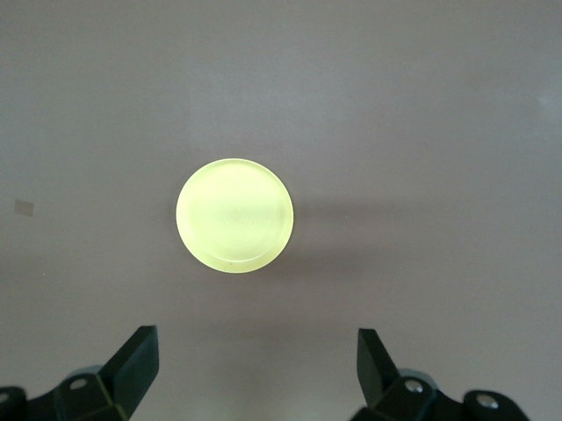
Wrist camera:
Give the end-effector-frame move to the yellow plate located at <234, 206>, all three parts. In centimeters, please. No need to be exact. Answer in a sentence.

The yellow plate located at <234, 206> is 6 cm left, 2 cm up and 40 cm forward.

